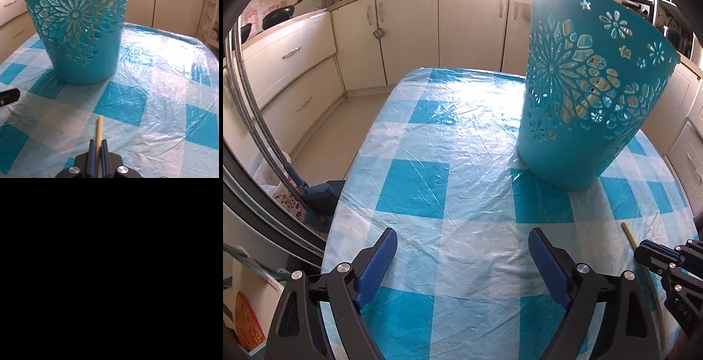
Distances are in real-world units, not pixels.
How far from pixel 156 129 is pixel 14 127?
17.3 cm

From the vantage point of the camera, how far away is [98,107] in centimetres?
15.6

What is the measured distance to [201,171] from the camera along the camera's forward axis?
0.316ft

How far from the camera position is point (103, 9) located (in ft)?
0.365

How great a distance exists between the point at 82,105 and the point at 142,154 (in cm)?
8.9

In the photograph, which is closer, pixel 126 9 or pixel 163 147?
pixel 163 147

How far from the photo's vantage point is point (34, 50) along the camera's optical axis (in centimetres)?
26.2

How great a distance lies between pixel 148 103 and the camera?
0.524ft

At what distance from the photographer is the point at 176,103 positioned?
160 mm

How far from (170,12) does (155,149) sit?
1059 mm

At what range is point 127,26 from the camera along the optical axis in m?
0.325

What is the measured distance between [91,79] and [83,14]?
88 millimetres

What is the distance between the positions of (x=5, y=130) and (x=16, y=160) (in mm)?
49

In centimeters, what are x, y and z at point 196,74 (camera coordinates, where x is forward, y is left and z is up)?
(20.4, -15.7, 3.3)

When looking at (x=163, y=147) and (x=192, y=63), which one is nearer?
(x=163, y=147)

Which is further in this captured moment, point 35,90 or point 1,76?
point 1,76

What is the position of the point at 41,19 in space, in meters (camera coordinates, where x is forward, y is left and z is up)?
(0.110, 0.066, 0.074)

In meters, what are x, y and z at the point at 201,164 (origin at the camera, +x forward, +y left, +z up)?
(0.102, -0.103, -0.074)

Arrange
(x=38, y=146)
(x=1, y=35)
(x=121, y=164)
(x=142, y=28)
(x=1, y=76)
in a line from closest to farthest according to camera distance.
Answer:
(x=121, y=164) < (x=38, y=146) < (x=1, y=76) < (x=142, y=28) < (x=1, y=35)

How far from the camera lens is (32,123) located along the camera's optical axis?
0.138 metres

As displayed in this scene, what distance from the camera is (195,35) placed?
33.68 inches

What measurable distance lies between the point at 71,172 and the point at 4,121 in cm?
14.2

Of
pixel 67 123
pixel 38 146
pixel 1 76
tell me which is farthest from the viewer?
pixel 1 76
